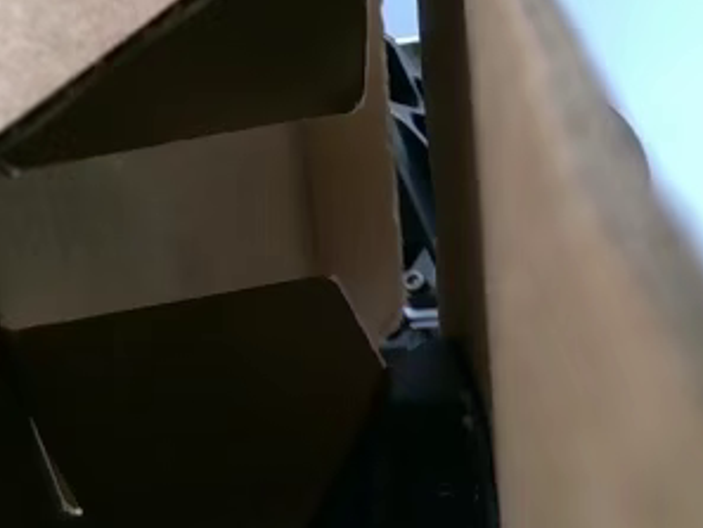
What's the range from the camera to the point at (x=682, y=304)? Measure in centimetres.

6.6 centimetres

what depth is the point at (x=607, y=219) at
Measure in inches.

2.9 inches

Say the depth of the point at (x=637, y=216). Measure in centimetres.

7.2 centimetres

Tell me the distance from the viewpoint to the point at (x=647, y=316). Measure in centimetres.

6.8 centimetres

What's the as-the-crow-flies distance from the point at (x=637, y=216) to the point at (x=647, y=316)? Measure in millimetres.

8 millimetres

